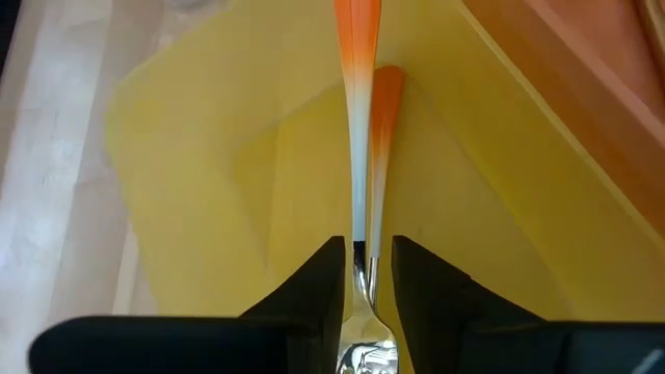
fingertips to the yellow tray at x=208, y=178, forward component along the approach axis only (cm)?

8.2

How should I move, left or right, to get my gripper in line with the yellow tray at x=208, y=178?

left

